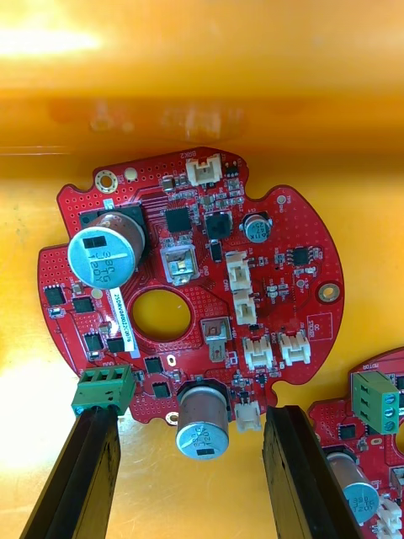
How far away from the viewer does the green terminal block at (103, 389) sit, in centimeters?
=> 10 centimeters.
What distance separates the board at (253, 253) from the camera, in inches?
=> 4 inches.
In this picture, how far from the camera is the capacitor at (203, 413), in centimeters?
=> 10 centimeters.
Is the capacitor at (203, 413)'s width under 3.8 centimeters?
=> Yes.
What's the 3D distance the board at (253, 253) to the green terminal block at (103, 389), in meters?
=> 0.06 meters.
